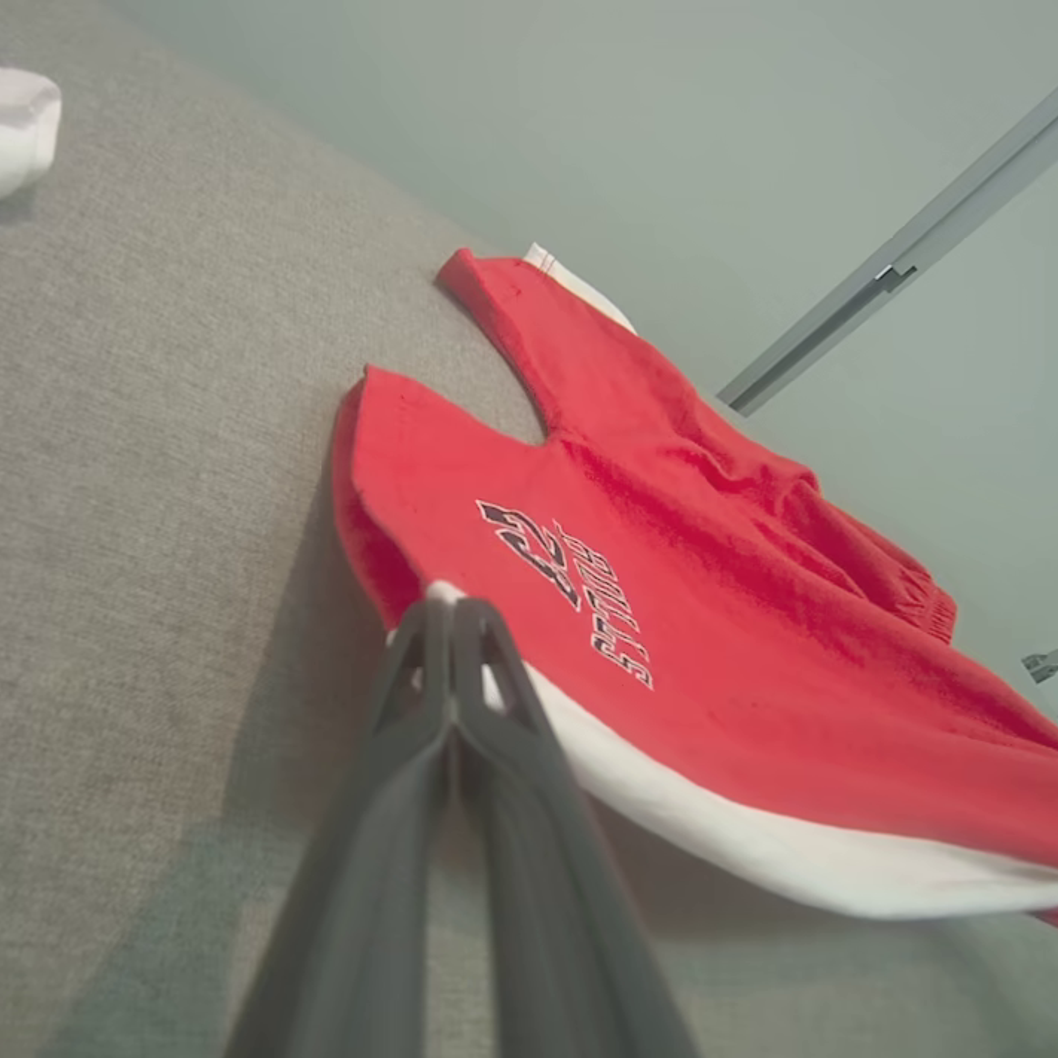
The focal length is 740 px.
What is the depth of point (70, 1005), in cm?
11.5
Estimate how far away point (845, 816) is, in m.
0.19
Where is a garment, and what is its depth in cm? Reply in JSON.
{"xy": [778, 719], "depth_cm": 21.0}
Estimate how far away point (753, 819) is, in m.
0.16
